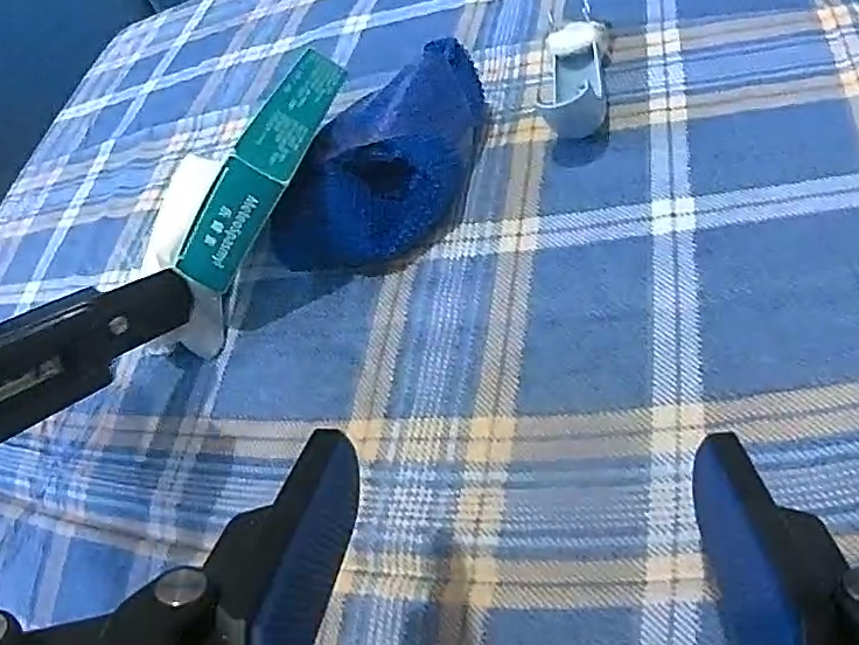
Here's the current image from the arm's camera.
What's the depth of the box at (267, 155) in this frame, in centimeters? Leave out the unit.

21

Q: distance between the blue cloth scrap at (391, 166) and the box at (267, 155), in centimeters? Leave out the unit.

4

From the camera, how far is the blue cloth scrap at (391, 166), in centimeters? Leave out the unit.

22

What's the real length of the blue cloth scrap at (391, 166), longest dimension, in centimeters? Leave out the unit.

9

